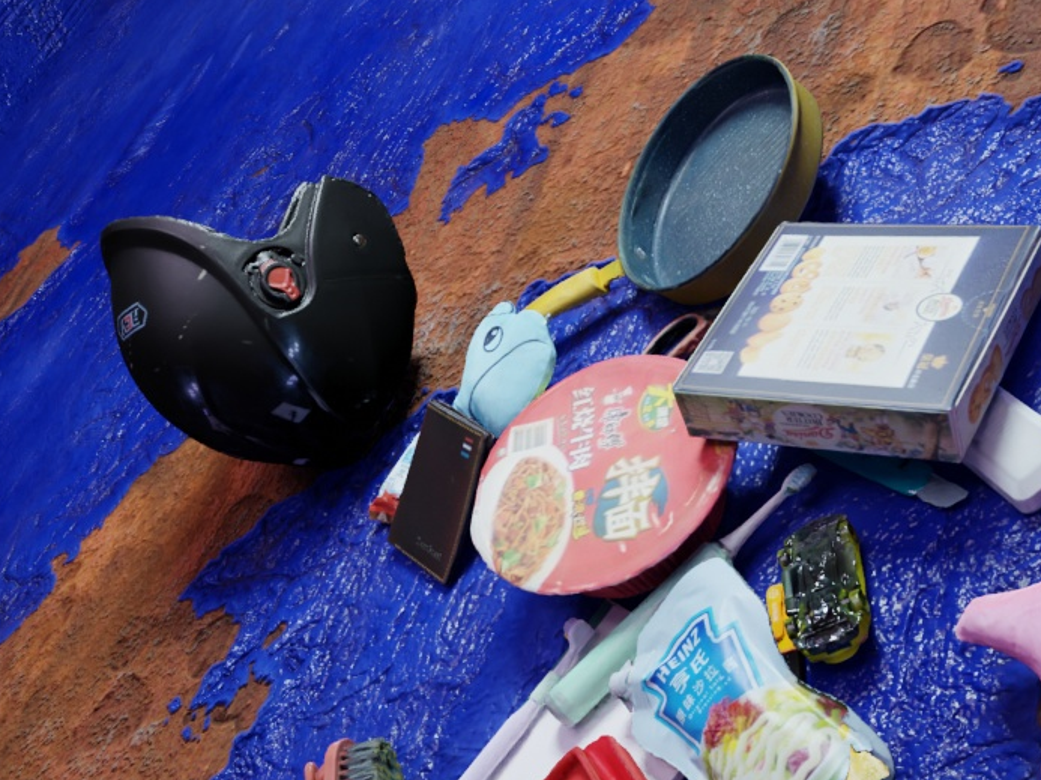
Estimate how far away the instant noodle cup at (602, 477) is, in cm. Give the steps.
Edge pixels: (479, 477), (730, 475)
Physical size across the view: about 16.8 cm
Apparent size = sqrt((730 - 479)^2 + (477 - 475)^2) = 251 px
Focal length: about 1380 px
Depth = focal length * physical size / apparent size = 1380 * 16.8 / 251 = 92.4 cm
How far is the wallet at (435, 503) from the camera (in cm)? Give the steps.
Edge pixels: (465, 415), (418, 565)
Physical size across the view: about 12.0 cm
Apparent size = sqrt((465 - 418)^2 + (565 - 415)^2) = 157 px
Depth = focal length * physical size / apparent size = 1380 * 12.0 / 157 = 105.5 cm
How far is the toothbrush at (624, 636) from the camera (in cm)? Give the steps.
Edge pixels: (555, 715), (806, 464)
Physical size across the view: about 22.1 cm
Apparent size = sqrt((806 - 555)^2 + (715 - 464)^2) = 355 px
Depth = focal length * physical size / apparent size = 1380 * 22.1 / 355 = 85.9 cm
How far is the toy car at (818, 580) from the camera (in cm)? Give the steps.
Edge pixels: (815, 518), (835, 664)
Physical size across the view: about 8.6 cm
Apparent size = sqrt((835 - 815)^2 + (664 - 518)^2) = 147 px
Depth = focal length * physical size / apparent size = 1380 * 8.6 / 147 = 80.7 cm
